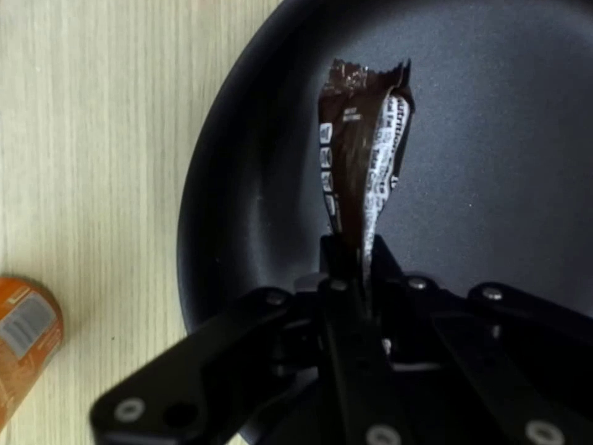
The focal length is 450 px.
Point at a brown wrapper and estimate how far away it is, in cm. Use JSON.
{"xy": [367, 105], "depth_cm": 14.1}
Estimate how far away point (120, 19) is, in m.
0.20
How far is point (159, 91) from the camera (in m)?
0.21
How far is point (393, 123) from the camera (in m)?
0.14
